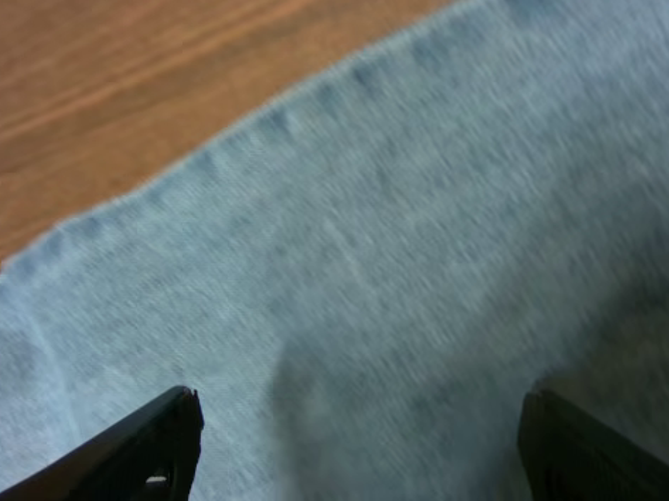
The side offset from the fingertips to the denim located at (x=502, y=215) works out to 3.5 cm right.
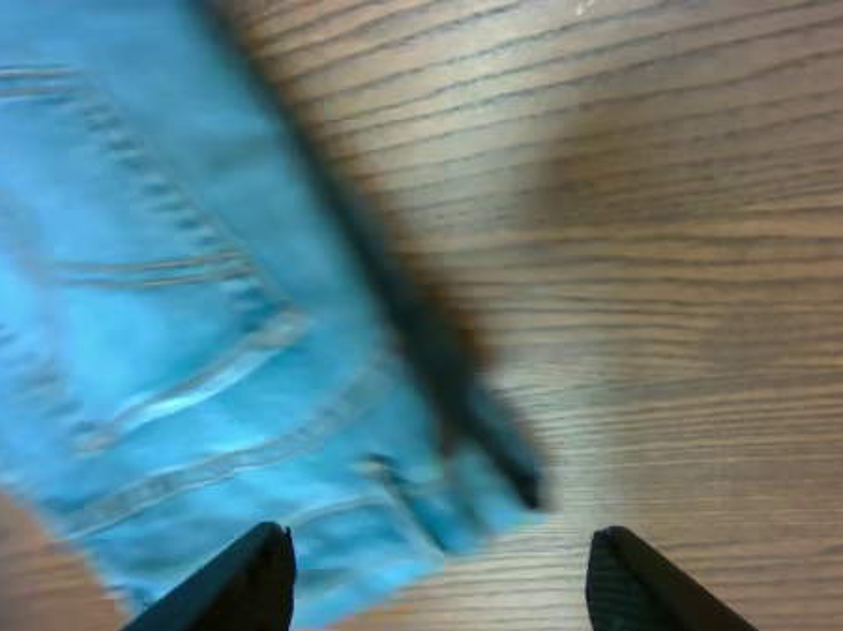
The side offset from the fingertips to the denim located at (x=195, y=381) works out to 10.4 cm left.
